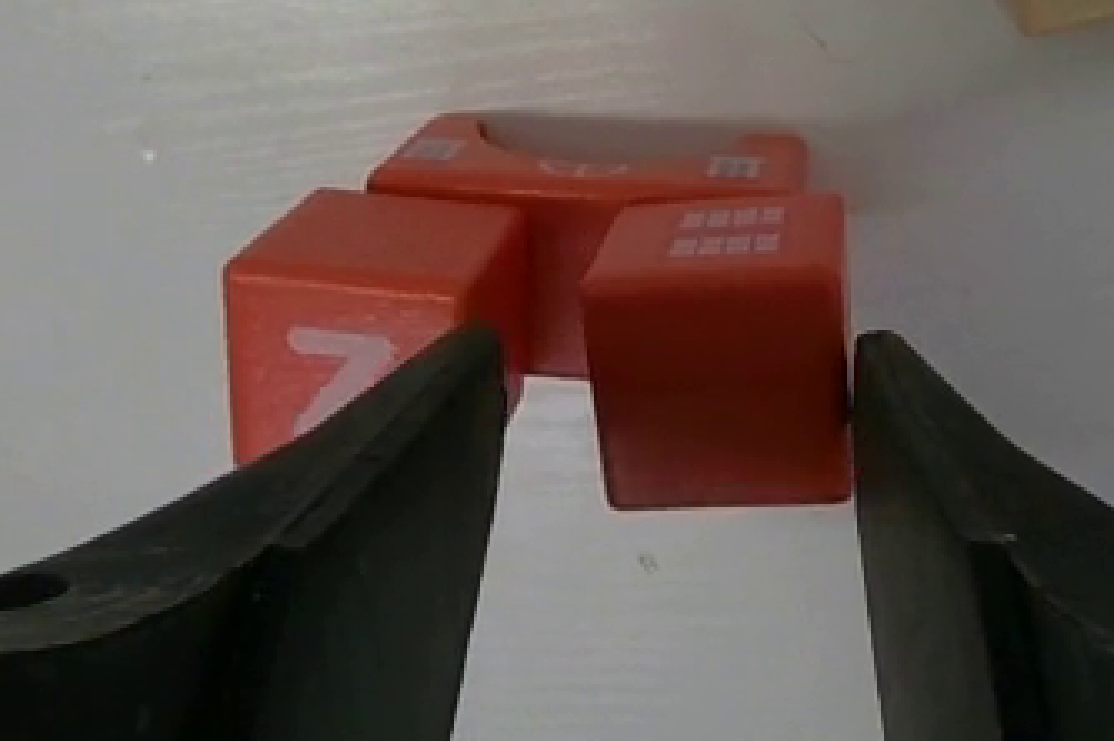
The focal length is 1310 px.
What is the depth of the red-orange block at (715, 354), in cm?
15.7
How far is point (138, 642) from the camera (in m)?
0.06
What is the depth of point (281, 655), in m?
0.08
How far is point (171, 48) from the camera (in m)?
0.21
